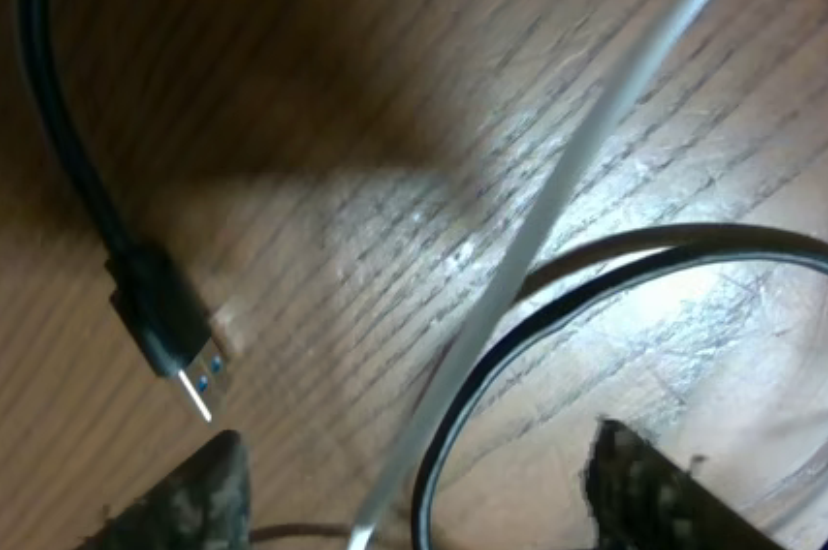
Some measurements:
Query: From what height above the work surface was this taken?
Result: The camera is 4.3 inches above the work surface.
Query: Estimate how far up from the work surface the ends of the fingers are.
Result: The fingertips are 1.7 inches off the work surface.
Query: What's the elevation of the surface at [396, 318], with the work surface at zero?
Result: Relative to the work surface, the height of the surface at [396, 318] is 0.0 inches.
